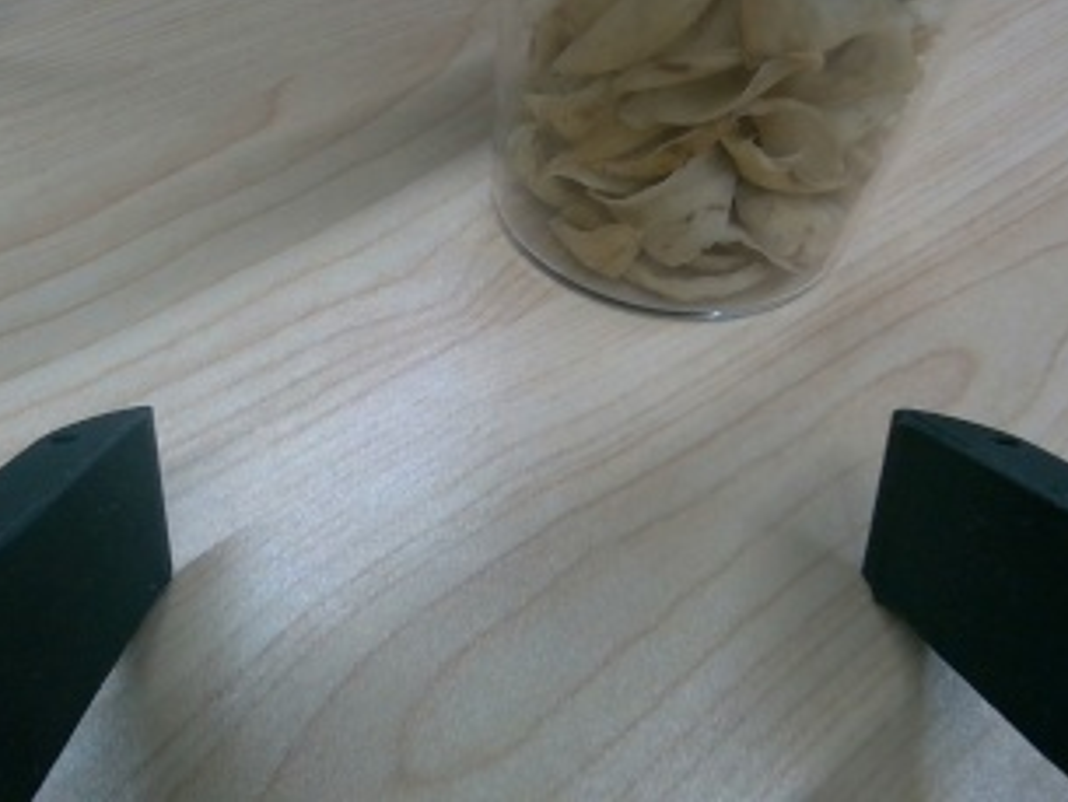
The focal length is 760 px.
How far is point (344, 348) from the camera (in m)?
0.14
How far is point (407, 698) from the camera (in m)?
0.10
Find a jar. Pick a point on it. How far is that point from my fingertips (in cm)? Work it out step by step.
Where the fingertips would meet: pixel (513, 432), depth ≈ 11.4 cm
Jar: pixel (712, 127), depth ≈ 11.8 cm
Ahead = object depth − fingertip depth = 11.8 − 11.4 = 0.4 cm
Right of the fingertips ≈ 3.1 cm
Down from the fingertips ≈ -4.7 cm
Total distance = √(ahead² + right² + down²) = √(0.4² + 3.1² + (-4.7)²) = 5.6 cm
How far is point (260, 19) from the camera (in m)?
0.22
